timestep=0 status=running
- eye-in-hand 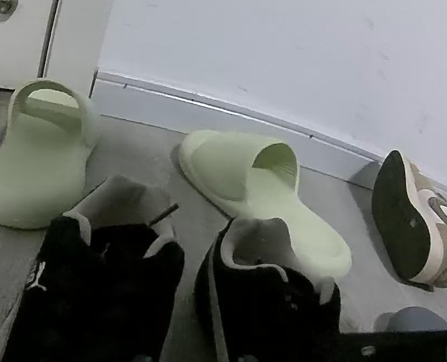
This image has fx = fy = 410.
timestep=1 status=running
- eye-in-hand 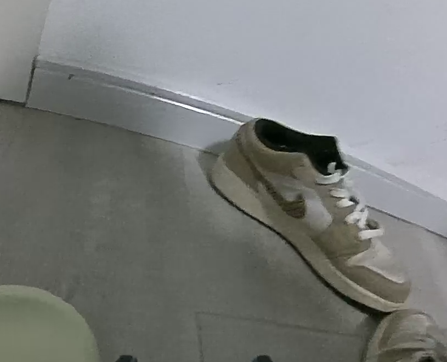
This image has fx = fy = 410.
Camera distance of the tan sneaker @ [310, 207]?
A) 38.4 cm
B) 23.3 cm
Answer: A
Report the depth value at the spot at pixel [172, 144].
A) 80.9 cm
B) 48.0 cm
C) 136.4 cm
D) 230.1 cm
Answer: B
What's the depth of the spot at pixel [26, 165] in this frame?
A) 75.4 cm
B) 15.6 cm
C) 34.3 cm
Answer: C
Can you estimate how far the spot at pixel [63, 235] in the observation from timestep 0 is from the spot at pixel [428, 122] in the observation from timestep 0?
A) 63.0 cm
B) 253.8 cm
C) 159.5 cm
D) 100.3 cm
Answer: A
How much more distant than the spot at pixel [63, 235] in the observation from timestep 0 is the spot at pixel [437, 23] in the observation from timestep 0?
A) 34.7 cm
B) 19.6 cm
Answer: A
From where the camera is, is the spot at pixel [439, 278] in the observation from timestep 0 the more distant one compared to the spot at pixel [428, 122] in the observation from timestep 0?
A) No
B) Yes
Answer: A
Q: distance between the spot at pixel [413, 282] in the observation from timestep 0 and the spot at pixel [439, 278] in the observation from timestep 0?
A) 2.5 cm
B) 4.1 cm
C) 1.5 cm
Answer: B
